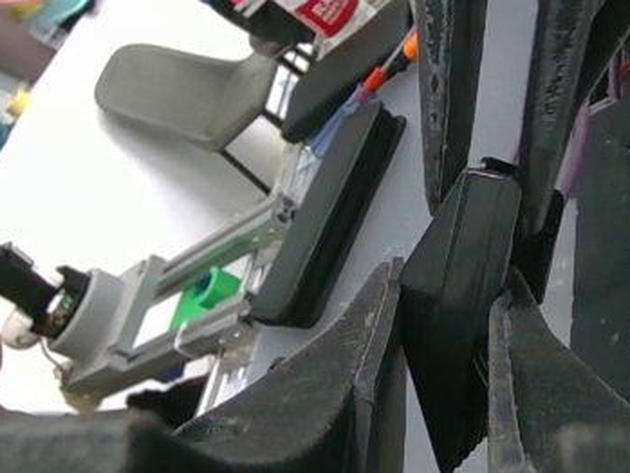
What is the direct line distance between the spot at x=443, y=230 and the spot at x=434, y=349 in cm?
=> 1.9
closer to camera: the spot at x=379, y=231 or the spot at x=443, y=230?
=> spot at x=443, y=230
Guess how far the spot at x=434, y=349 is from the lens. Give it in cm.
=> 12.2
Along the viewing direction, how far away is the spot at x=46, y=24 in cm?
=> 304.8
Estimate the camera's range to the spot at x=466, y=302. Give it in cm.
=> 12.0
